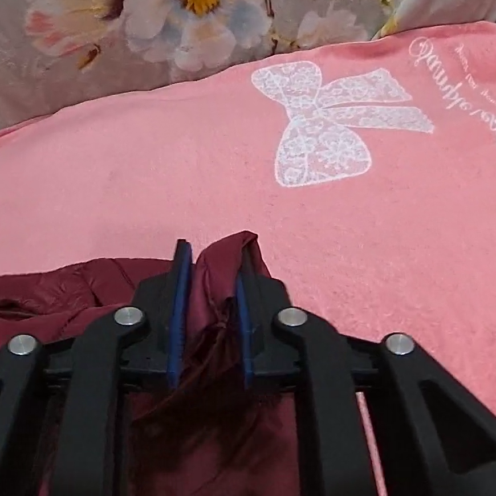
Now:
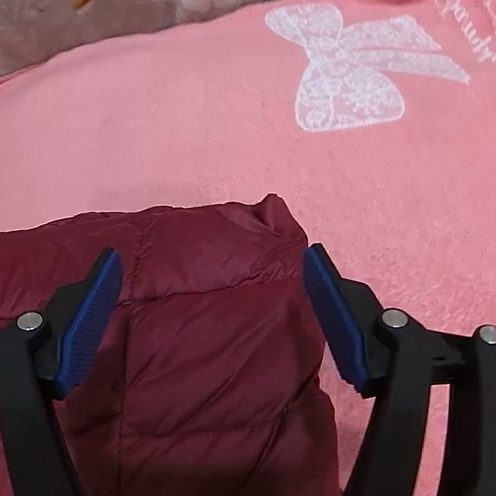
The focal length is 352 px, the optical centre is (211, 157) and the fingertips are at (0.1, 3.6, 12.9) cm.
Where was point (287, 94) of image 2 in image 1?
[267, 154]
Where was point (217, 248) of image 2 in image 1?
[204, 279]
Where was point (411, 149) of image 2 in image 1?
[374, 198]
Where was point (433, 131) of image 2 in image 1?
[395, 181]
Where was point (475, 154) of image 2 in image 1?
[432, 199]
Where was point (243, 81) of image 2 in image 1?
[230, 142]
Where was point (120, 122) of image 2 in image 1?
[123, 178]
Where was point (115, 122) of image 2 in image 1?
[118, 176]
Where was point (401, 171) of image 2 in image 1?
[363, 219]
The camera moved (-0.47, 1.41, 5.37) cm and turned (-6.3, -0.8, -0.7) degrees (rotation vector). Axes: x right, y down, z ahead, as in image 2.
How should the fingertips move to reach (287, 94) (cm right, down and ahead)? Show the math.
Match in image 1: (267, 154)
Lens distortion: small
With the camera's turn undone = (267, 154) rotated by (6.3, 0.8, 0.7) degrees = (273, 116)
Shift in y = 116 − 94 = 22 px
Pixels from centre = 116 − 157 = -41 px
Depth = (focal length × move down − pixels from centre × move ahead) / shift = (352 × 1.41 − (-41) × 5.37) / 22 = (496.32 − (-220.17)) / 22 = 716.49 / 22 = 32.6 cm
Right of the camera ≈ 7.2 cm
Down from the camera ≈ -5.9 cm
From the fingertips = (right, down, depth) − fingertips = (7.2, -5.9, 32.6) − (0.1, 3.6, 12.9) = (7.1, -9.5, 19.7) cm
Between the fingers? no
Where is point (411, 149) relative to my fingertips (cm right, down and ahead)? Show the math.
Match in image 1: (374, 198)
Lens distortion: too large to triangulate
Depth ≈ 24.8 cm
Right of the camera ≈ 16.0 cm
Down from the camera ≈ -0.6 cm
From the fingertips = (right, down, depth) − fingertips = (16.0, -0.6, 24.8) − (0.1, 3.6, 12.9) = (15.9, -4.2, 11.9) cm
Between the fingers? no
